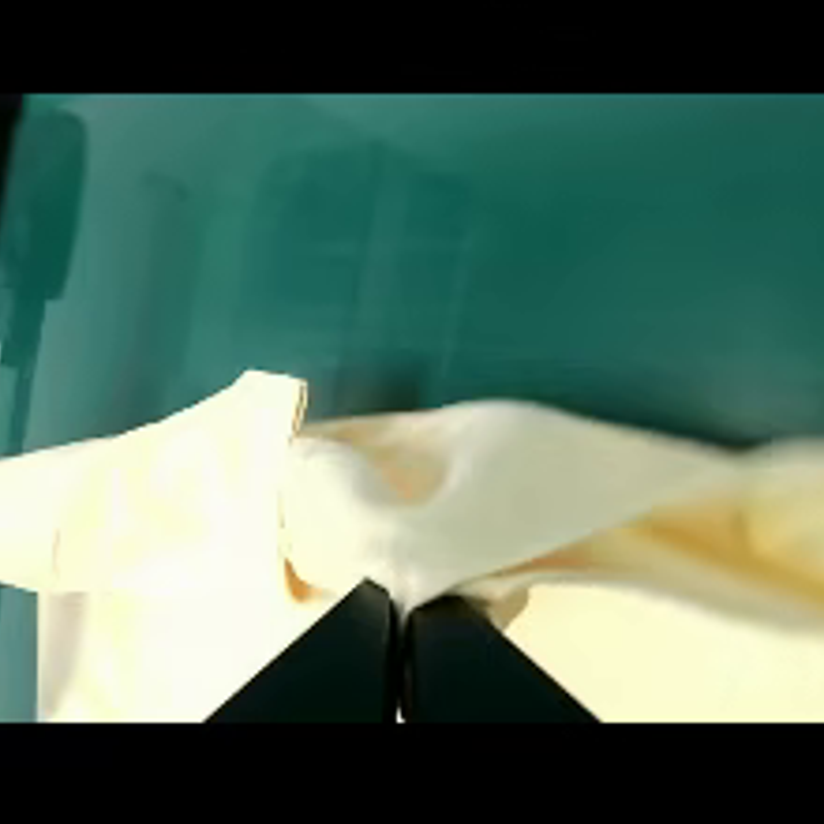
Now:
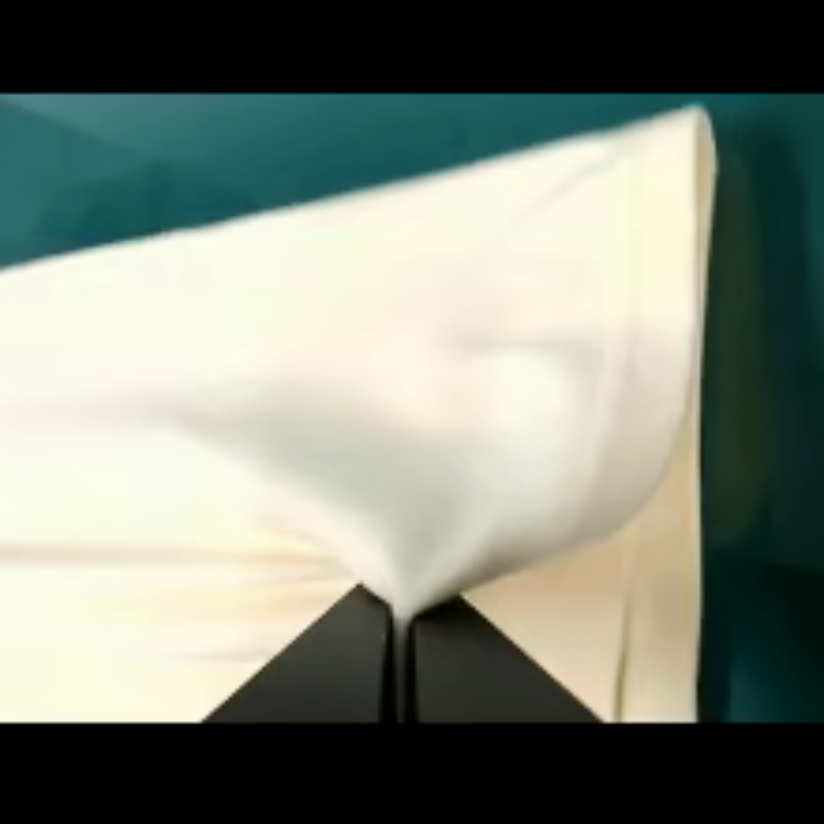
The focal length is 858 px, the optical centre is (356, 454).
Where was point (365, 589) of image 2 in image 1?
on the gripper
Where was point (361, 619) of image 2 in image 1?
on the gripper
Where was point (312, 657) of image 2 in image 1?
on the gripper
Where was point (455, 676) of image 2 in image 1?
on the gripper
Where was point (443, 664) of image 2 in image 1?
on the gripper
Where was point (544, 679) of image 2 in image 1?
on the gripper
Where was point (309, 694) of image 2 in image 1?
on the gripper
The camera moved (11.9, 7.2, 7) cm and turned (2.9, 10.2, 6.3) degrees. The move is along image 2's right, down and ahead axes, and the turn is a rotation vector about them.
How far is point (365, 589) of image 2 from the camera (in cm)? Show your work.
Match in image 1: it moves with the camera, so can't triangulate
Depth ≈ 15.1 cm
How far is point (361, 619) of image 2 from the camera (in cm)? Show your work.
Match in image 1: it moves with the camera, so can't triangulate
Depth ≈ 13.6 cm
